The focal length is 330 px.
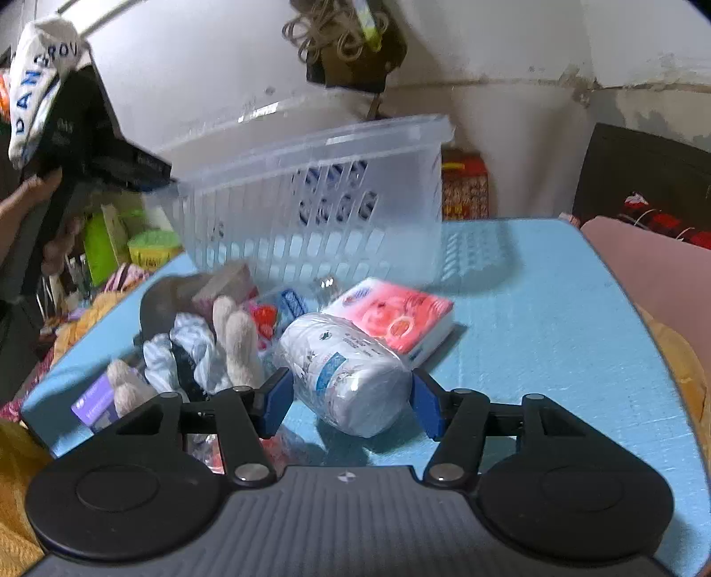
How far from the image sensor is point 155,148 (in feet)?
3.403

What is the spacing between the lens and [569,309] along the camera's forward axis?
0.678 ft

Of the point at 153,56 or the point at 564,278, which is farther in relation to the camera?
the point at 153,56

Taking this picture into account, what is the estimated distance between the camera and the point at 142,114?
964 millimetres

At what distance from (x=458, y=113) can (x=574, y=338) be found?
40.17 inches

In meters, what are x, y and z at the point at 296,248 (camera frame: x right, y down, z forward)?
(-0.042, -0.037, 0.260)

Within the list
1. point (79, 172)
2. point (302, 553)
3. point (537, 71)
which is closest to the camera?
point (302, 553)

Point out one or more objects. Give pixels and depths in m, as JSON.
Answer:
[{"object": "tabletop", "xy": [533, 337], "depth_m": 0.194}, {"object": "purple pack", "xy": [96, 406], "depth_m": 0.158}, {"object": "pink tissue pack", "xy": [396, 320], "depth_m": 0.196}, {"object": "white plastic-wrapped roll", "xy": [351, 373], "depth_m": 0.119}]

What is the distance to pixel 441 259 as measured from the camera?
11.88 inches

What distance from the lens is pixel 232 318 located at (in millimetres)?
173

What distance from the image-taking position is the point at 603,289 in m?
0.214

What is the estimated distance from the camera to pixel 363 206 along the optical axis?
221 millimetres

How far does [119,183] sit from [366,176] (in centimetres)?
21.6

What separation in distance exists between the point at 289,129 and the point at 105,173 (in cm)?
91.8

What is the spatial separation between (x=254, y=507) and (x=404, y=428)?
128 mm

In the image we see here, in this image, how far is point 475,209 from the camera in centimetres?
107.6

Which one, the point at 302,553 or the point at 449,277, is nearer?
the point at 302,553

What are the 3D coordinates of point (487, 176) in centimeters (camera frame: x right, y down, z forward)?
(46.6, -40.3, 100.7)
